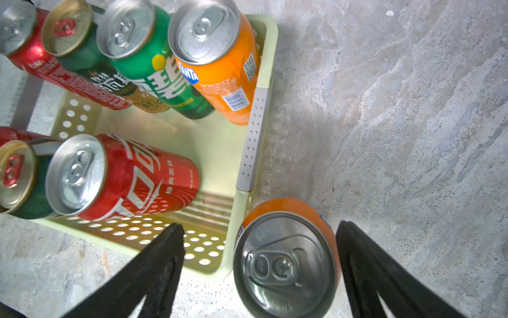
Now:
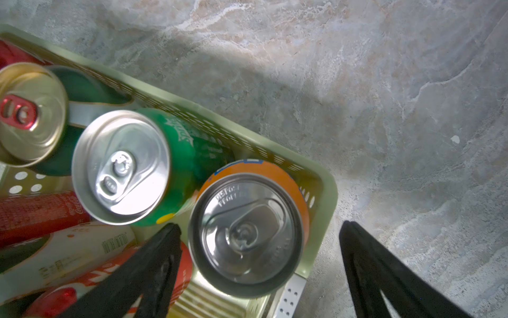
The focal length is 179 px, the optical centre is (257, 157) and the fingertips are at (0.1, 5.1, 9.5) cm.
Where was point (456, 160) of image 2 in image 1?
[395, 27]
